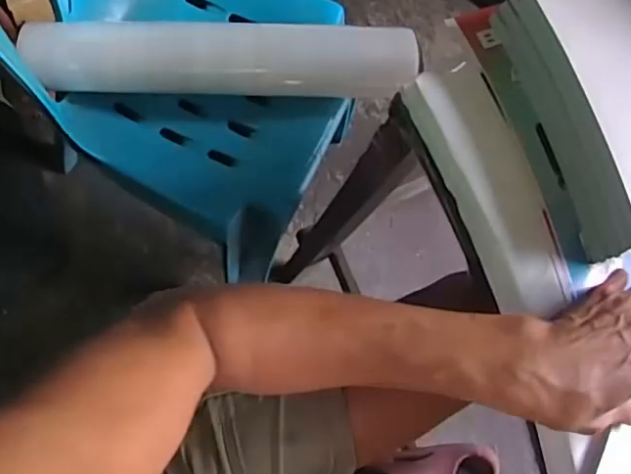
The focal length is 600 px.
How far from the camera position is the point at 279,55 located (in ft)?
2.220

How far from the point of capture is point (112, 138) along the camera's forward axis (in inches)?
28.61

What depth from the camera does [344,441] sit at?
48.2 centimetres

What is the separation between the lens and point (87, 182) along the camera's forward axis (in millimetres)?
1113

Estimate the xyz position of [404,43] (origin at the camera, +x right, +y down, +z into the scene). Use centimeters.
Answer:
(11.9, -22.4, 71.1)

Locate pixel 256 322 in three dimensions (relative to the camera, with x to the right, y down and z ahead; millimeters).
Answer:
(-33, 50, 355)

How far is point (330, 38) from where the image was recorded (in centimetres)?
68.3

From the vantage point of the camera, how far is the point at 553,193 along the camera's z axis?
17.16 inches

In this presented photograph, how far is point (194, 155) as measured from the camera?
748 mm

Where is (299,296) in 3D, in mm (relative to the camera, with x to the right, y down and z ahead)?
(-9, 36, 367)

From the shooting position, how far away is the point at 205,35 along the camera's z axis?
25.55 inches

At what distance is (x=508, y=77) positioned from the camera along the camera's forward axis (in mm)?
459
